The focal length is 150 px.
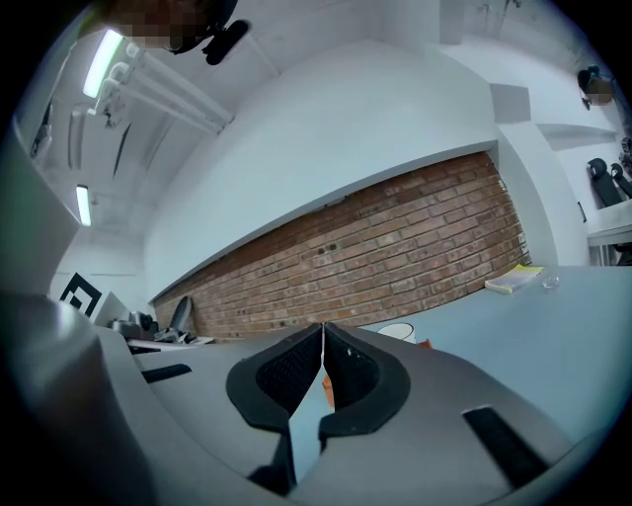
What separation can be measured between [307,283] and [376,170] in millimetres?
660

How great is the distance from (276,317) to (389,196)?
37.78 inches

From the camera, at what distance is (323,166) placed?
675 millimetres

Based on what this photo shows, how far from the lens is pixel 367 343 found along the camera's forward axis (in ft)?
0.247

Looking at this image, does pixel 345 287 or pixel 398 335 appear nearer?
pixel 398 335

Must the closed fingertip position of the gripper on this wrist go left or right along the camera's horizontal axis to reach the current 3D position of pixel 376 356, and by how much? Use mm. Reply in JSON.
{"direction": "right", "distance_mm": 34}

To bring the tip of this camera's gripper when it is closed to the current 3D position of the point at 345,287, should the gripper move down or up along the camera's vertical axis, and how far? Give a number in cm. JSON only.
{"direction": "down", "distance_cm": 11.8}

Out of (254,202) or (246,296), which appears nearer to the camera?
(254,202)

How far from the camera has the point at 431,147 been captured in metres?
0.494

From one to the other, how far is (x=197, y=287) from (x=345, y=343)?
5.841 feet

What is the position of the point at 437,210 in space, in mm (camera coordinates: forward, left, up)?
(598, -556, 208)

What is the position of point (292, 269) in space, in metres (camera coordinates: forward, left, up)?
(0.860, 0.168, -0.093)

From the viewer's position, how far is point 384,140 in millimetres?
570

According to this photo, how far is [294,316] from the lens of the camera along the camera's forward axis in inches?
33.14

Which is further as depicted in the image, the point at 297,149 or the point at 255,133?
the point at 255,133

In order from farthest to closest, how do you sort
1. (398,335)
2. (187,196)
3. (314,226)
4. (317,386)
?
(187,196) > (314,226) > (317,386) > (398,335)

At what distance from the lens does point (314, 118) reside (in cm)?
71.6

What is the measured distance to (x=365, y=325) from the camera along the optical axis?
0.694 m

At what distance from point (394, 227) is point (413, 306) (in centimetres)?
38.7

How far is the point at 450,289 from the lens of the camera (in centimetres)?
56.0

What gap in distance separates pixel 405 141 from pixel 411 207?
0.308 metres

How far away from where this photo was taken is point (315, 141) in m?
0.702

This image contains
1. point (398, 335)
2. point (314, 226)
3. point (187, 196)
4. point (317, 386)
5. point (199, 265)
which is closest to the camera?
point (398, 335)

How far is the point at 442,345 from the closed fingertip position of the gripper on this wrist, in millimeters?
473

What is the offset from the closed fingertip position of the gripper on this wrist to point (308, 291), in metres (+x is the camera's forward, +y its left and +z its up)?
(0.711, 0.065, -0.156)

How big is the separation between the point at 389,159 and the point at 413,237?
1.217ft

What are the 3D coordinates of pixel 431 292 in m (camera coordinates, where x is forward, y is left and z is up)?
(0.595, -0.507, -0.179)
